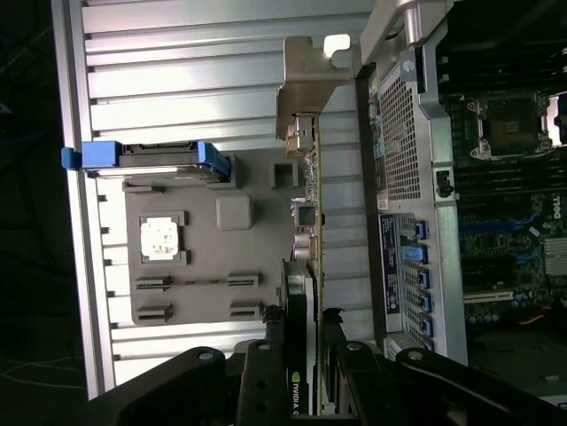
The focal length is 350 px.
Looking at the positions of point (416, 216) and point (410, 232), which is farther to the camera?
point (410, 232)

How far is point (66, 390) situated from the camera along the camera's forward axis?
129.2cm

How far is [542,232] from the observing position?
0.415 metres

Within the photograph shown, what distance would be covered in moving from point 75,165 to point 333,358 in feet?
0.835

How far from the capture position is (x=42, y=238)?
1.280m

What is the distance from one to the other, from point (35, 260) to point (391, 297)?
1.360 meters

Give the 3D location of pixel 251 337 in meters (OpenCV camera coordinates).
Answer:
(-0.039, 0.150, 0.436)

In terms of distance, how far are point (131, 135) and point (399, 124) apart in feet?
1.038

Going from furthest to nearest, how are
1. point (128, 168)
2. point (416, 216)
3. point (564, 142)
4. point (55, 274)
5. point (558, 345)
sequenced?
point (55, 274)
point (564, 142)
point (558, 345)
point (416, 216)
point (128, 168)

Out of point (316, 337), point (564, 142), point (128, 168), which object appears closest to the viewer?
point (316, 337)

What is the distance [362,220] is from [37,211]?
1317 millimetres

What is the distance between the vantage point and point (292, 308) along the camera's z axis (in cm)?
14.2

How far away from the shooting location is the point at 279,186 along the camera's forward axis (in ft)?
1.310

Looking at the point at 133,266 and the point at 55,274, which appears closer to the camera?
the point at 133,266

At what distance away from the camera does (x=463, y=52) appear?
0.406 m

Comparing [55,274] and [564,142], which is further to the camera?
[55,274]

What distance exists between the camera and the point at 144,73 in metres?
0.432

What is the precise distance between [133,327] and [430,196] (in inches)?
14.92

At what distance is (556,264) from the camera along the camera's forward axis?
0.414 m

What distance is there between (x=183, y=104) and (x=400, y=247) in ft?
1.033

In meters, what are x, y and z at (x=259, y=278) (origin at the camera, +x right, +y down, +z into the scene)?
(-0.029, 0.074, 0.429)

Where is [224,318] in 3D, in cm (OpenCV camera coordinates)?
(-7.1, 12.3, 42.7)

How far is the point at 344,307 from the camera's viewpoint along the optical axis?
43.5cm
